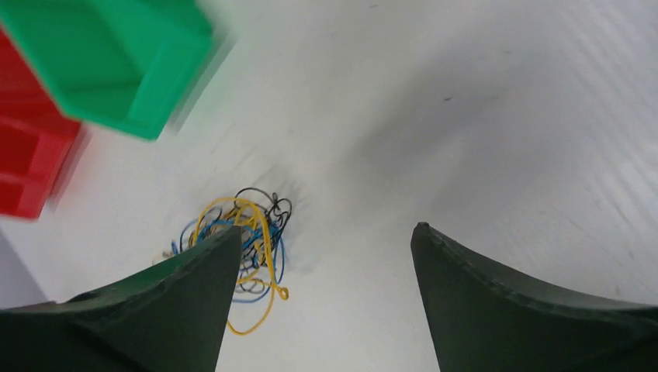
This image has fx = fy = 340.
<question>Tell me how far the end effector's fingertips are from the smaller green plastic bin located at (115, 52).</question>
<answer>0.296 m</answer>
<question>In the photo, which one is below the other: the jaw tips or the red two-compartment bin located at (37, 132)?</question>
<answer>The jaw tips</answer>
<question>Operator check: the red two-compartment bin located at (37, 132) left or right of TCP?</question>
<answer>Left</answer>
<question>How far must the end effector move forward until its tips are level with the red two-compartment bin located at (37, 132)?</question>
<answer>0.201 m</answer>
